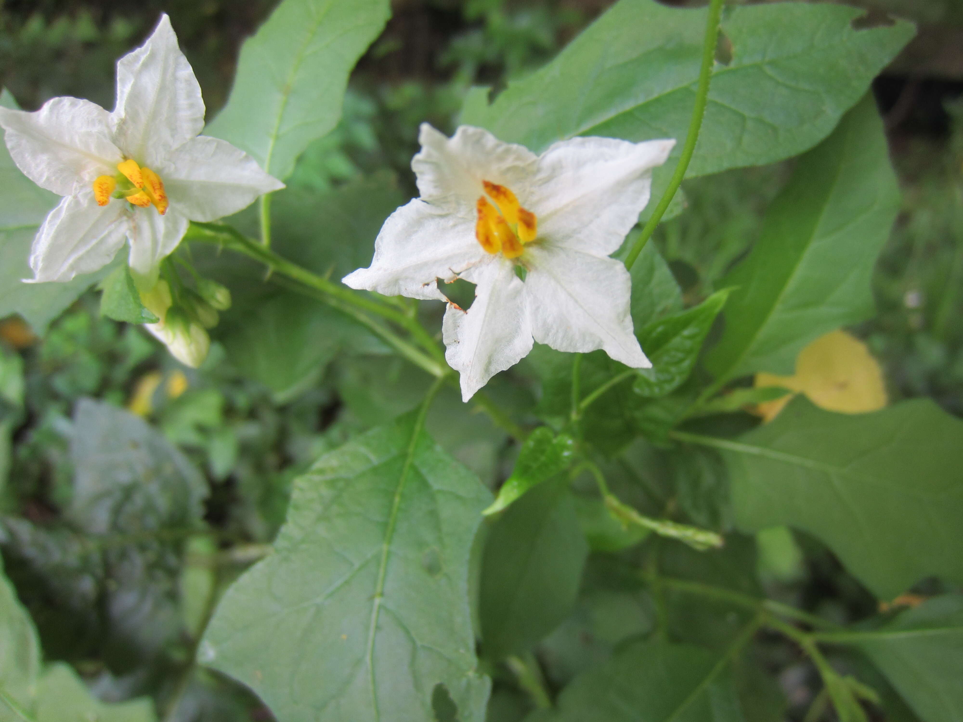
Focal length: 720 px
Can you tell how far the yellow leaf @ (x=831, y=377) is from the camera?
4.4 in

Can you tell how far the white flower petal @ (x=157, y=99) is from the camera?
2.4 in

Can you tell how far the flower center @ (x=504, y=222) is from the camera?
2.3 in

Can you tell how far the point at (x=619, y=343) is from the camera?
2.3 in

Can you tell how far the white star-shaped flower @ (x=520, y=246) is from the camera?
2.4 in

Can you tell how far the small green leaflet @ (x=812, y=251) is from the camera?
3.5 in

